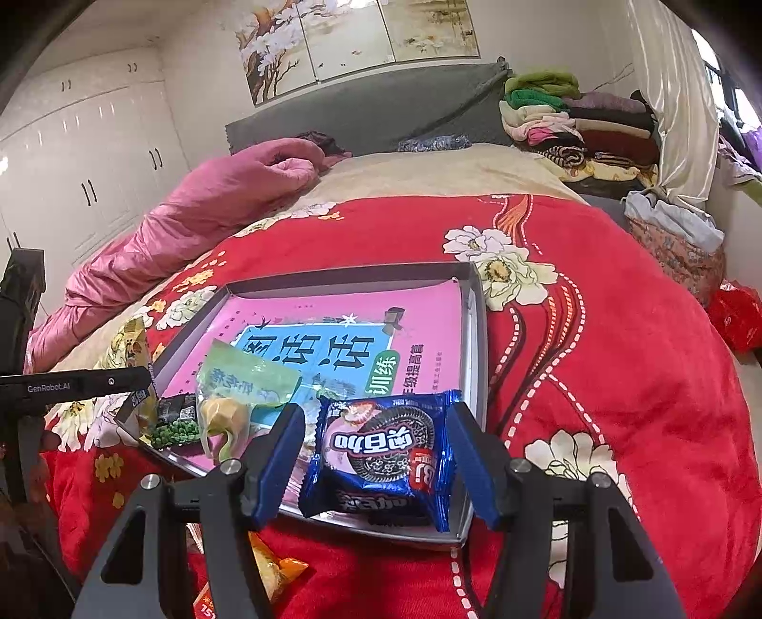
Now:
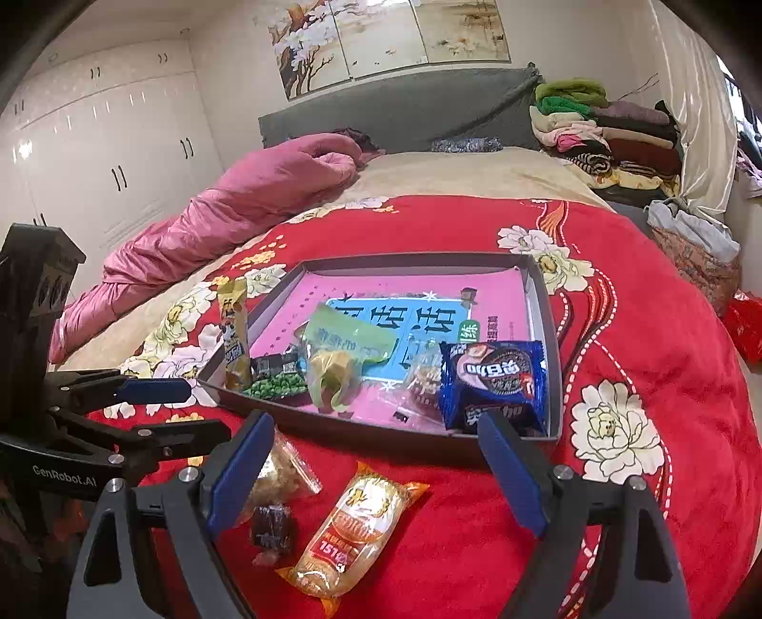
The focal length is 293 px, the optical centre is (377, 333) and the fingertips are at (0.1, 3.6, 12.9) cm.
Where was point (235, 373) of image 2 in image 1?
[142, 416]
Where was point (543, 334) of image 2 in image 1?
[477, 370]
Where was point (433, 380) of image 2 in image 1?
[308, 444]
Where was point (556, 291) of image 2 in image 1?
[505, 306]
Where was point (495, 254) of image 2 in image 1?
[433, 263]
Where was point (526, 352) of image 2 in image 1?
[429, 413]
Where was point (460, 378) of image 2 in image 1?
[323, 454]
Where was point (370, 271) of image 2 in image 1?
[293, 291]
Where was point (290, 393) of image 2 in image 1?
[187, 441]
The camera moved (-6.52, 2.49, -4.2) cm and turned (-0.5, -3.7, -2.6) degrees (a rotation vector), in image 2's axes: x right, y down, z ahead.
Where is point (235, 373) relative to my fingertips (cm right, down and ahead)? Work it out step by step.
In image 1: (142, 416)
Lens distortion: too large to triangulate
Depth by eye ≈ 24.0 cm
Right of the camera ≈ -12.8 cm
Down from the camera ≈ 3.6 cm
Offset = (right, down, depth) - fingertips = (-12.8, 3.6, 24.0) - (0.1, 3.6, 12.9) = (-12.9, 0.0, 11.1) cm
Between the fingers? no
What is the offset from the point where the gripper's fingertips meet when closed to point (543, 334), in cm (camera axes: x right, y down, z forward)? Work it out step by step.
In image 1: (477, 370)
Lens distortion: too large to triangulate
Depth by eye ≈ 21.9 cm
Right of the camera ≈ 14.0 cm
Down from the camera ≈ 0.1 cm
Offset = (right, down, depth) - fingertips = (14.0, 0.1, 21.9) - (0.1, 3.6, 12.9) = (13.9, -3.5, 9.0) cm
Between the fingers? no
